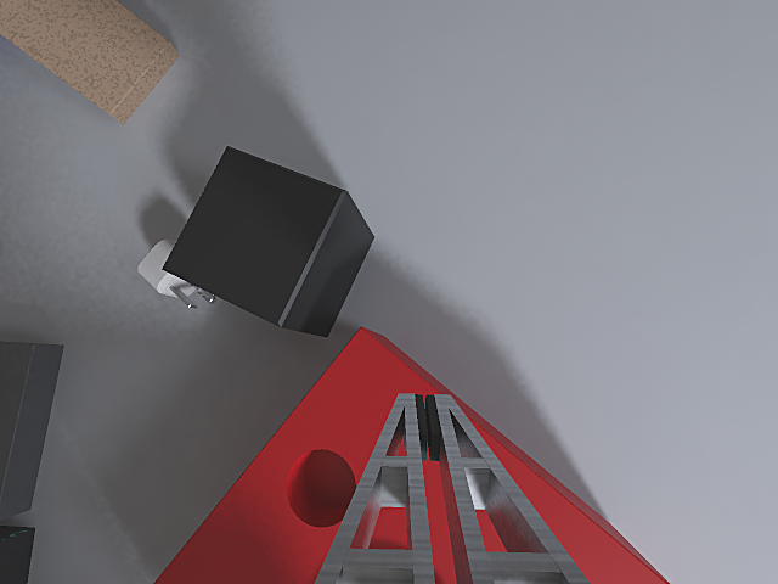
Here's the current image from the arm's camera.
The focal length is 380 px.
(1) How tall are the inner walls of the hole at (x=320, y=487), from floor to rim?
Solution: 2cm
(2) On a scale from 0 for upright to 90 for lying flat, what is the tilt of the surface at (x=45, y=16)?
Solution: 69°
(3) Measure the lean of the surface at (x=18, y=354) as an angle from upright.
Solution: 90°
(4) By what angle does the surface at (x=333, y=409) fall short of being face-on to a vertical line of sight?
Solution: 0°
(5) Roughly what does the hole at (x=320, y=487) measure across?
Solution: 3cm
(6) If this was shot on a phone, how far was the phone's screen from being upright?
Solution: 76°
